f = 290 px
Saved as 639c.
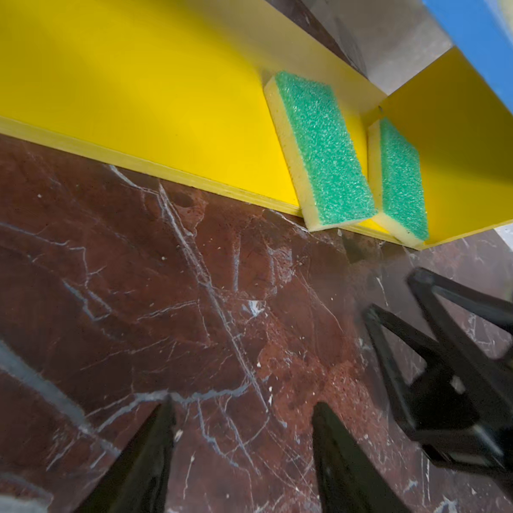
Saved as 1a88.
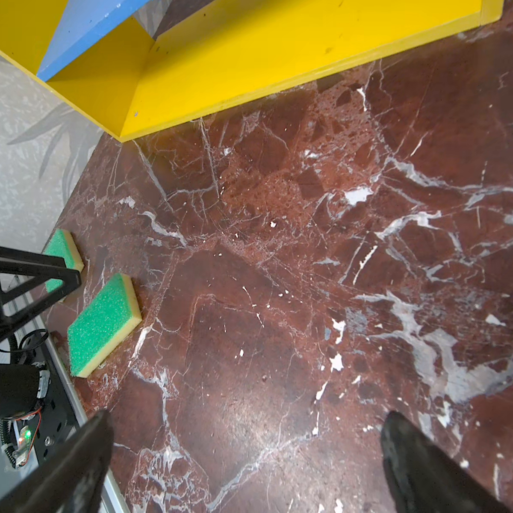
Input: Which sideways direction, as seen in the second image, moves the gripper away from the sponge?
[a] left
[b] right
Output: b
